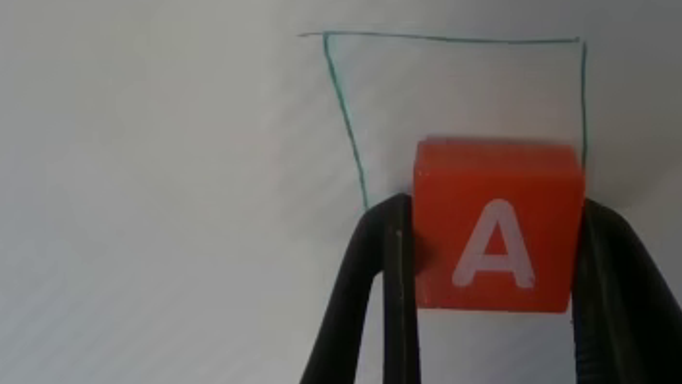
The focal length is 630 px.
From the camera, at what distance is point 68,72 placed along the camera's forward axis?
5.28 inches

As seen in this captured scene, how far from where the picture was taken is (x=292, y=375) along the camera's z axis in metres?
0.15

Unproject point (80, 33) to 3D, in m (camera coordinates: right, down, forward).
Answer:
(-0.049, -0.030, 0.131)

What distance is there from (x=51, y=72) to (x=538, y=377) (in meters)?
0.12

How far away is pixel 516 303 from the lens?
0.11 m

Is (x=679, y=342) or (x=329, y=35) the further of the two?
(x=329, y=35)

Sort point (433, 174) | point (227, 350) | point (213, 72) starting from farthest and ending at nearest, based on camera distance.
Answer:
point (227, 350) → point (213, 72) → point (433, 174)

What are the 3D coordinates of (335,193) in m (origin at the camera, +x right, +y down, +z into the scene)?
(-0.001, 0.001, 0.132)

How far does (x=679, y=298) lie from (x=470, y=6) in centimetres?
7.5

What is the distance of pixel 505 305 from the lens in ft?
0.36

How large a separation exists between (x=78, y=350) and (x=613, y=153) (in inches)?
5.24

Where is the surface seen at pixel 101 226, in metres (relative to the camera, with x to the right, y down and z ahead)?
(-0.052, 0.008, 0.146)

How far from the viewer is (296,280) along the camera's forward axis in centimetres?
14.1

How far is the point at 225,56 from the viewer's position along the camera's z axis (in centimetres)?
12.6

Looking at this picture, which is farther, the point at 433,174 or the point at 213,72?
the point at 213,72

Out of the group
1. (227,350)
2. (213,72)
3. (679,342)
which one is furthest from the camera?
(227,350)

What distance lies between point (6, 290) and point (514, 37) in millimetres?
129

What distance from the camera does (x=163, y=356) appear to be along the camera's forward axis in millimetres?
156

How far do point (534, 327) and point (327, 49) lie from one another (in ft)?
0.24

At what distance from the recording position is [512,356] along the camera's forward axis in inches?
5.41

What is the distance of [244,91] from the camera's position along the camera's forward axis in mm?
128

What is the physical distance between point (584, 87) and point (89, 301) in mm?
120

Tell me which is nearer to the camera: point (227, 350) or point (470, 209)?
point (470, 209)
